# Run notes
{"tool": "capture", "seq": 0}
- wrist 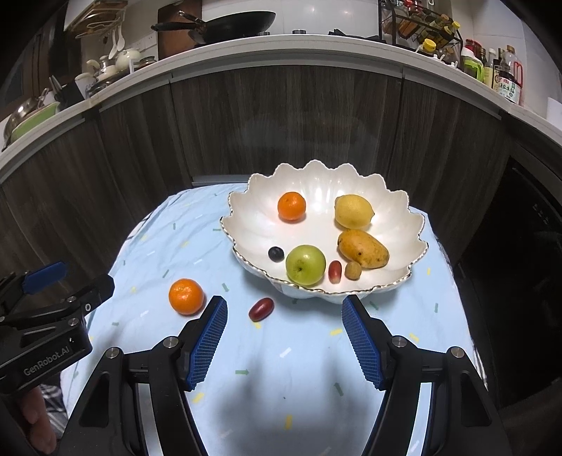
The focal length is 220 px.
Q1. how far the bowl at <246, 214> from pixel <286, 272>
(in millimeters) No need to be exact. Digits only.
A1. 111

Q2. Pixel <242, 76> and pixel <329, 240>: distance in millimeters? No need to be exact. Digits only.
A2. 434

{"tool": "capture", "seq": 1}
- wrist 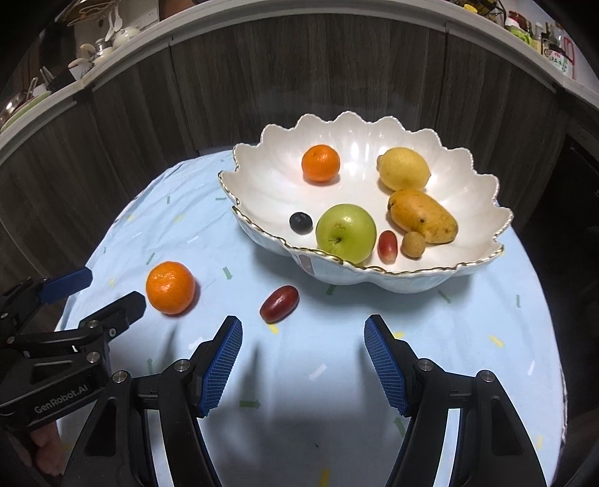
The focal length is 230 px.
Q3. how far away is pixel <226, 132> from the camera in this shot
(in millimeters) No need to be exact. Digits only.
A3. 479

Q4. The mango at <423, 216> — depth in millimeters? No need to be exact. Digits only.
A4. 184

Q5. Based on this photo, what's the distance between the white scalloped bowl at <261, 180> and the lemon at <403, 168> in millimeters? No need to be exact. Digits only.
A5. 156

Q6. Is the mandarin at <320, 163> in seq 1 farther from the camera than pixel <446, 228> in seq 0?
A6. No

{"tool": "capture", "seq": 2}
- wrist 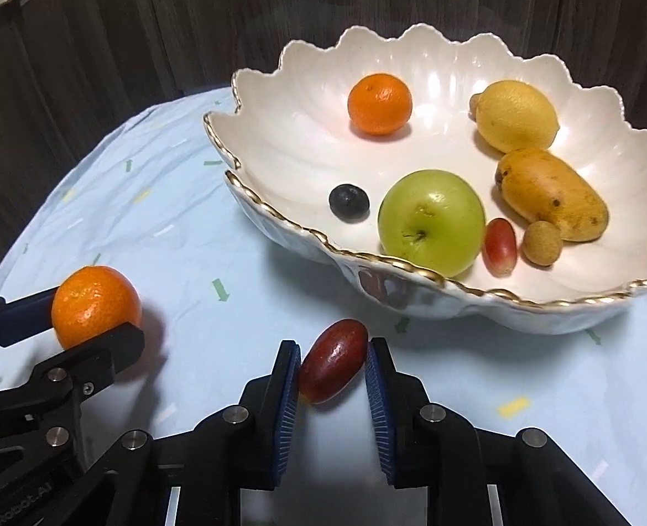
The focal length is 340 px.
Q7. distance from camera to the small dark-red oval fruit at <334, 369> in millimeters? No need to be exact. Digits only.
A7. 113

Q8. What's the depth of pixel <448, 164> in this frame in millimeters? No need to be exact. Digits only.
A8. 212

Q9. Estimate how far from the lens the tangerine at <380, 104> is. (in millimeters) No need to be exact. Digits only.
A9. 210

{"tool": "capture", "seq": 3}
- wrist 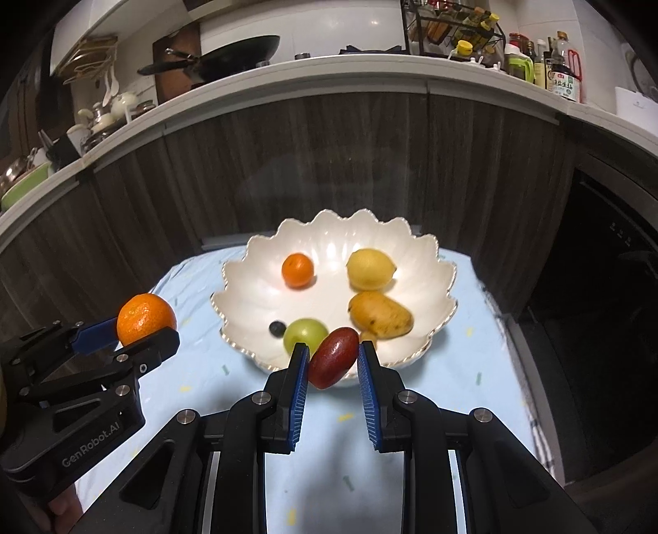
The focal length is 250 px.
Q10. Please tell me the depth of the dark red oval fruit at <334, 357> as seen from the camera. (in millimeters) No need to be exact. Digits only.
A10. 112

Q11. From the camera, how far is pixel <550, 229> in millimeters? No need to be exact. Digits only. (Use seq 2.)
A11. 142

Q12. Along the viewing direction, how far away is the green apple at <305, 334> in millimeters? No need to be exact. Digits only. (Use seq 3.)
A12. 243

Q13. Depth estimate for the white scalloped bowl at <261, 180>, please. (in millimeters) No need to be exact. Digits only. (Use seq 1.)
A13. 241

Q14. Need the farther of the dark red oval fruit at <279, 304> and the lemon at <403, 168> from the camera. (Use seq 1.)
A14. lemon

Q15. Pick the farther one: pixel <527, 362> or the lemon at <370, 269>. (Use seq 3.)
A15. pixel <527, 362>

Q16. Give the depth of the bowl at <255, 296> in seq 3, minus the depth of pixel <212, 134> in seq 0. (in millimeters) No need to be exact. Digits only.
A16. -184

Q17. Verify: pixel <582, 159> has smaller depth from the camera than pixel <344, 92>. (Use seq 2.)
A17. Yes

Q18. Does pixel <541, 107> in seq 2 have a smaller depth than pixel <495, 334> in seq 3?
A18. Yes

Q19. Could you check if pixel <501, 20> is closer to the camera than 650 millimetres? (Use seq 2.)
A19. Yes

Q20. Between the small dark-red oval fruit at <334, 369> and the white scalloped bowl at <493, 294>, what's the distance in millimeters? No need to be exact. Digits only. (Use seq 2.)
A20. 58

